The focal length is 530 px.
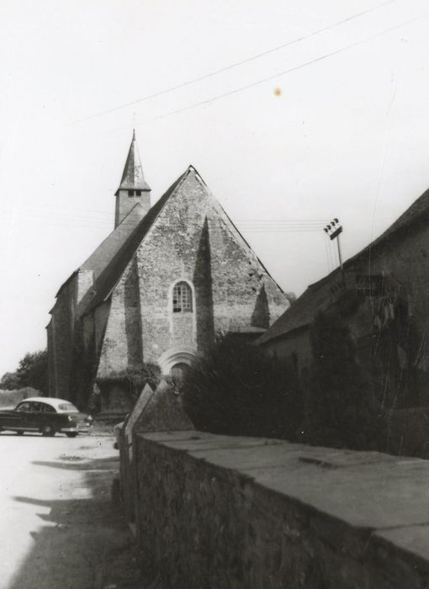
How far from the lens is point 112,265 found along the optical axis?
3734cm

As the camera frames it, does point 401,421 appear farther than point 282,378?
No

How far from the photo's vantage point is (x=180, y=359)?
29.1 metres

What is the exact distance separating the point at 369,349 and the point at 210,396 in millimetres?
6241

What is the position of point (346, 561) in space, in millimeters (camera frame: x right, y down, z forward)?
(434, 875, 1747)

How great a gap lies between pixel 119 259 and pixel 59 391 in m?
12.0

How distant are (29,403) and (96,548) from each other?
19320 mm

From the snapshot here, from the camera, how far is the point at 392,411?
9117mm

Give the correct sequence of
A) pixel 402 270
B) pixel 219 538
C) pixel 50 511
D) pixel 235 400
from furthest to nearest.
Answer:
pixel 402 270 → pixel 235 400 → pixel 50 511 → pixel 219 538

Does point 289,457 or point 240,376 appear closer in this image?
point 289,457

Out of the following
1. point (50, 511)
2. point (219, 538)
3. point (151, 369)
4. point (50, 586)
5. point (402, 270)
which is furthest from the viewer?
point (151, 369)

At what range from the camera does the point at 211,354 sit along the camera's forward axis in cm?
1324

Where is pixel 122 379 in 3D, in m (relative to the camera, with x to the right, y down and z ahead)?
(-4.83, 4.43, 27.97)

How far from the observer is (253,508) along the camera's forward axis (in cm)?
260

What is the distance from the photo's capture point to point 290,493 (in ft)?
7.24

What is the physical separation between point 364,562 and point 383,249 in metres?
14.7

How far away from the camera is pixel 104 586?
4789 mm

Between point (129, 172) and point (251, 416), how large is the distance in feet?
125

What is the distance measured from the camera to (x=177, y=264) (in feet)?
98.2

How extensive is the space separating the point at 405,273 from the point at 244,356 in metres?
5.07

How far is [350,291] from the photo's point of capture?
17.2 m

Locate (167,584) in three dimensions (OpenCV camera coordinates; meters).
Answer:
(-0.37, 2.31, 4.25)

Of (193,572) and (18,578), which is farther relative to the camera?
(18,578)
